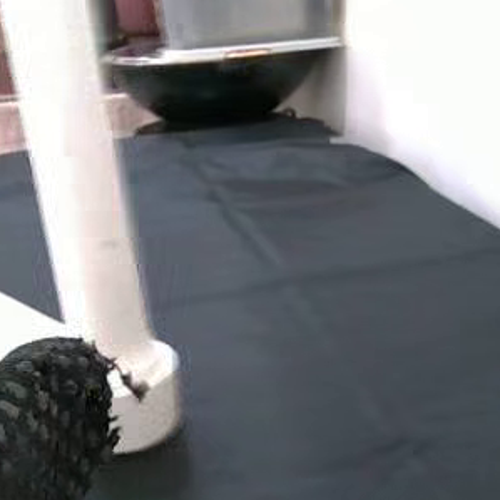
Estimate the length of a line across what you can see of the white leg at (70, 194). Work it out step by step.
Physical span ≈ 3.2 cm
Endpoints: (40, 202), (119, 183)
Span in pixels = √((119 - 40)² + (202 - 183)²) = 81 px
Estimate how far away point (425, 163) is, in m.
0.757
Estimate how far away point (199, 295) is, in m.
0.492
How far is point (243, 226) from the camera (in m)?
0.617
